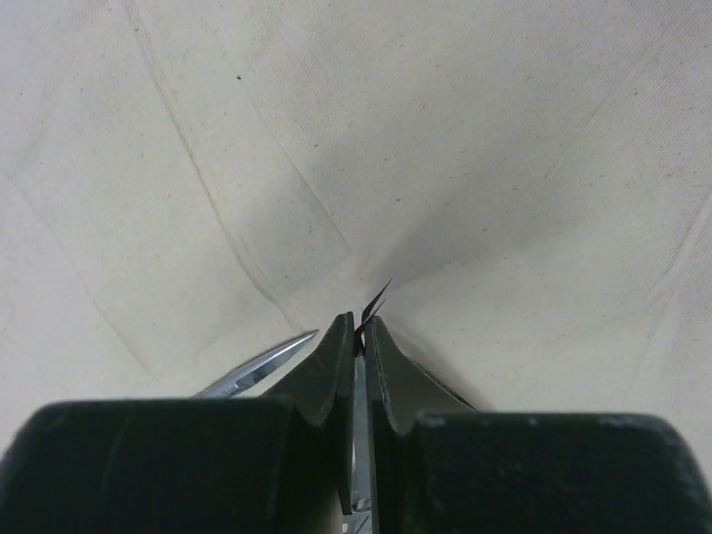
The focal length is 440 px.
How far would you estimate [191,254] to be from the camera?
167 mm

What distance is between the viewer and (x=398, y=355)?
0.107 meters

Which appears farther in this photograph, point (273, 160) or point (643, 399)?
point (643, 399)

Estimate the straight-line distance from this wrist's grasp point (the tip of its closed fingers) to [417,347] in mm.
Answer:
35

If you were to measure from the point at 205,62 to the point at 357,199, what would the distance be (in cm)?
6.1

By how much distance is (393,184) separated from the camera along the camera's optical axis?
0.460ft

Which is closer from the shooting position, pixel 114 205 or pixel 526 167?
pixel 526 167

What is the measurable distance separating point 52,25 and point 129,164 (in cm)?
4.4

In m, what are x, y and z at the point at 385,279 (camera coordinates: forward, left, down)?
(0.160, -0.007, 0.002)

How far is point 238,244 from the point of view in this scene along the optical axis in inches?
6.35

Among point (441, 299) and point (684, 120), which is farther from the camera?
point (441, 299)

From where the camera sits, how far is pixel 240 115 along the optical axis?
0.136m

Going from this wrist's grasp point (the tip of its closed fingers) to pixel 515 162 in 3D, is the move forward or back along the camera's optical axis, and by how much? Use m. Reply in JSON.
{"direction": "back", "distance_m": 0.019}

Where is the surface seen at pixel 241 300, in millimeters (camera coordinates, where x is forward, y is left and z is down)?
(175, 49, 11)

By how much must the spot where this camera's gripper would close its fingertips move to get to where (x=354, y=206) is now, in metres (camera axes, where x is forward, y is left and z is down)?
(-0.003, 0.002, -0.040)

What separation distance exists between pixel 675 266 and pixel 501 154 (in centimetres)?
6.8

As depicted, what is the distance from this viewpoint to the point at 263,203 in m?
0.151

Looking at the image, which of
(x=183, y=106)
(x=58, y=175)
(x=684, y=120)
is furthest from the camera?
(x=58, y=175)

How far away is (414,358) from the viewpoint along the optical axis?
0.581 feet

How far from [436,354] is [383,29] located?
0.115 meters

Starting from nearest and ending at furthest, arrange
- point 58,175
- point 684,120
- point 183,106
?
point 684,120
point 183,106
point 58,175

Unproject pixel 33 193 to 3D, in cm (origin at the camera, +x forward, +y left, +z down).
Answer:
(16.5, 12.6, -3.1)

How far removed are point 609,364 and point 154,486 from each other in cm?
17.1

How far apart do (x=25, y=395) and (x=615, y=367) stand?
28.9 cm

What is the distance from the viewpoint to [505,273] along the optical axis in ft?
0.493

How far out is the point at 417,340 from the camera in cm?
17.2

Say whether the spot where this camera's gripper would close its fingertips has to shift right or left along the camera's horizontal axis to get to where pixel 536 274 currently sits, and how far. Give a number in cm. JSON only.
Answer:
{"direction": "right", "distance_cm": 6.0}
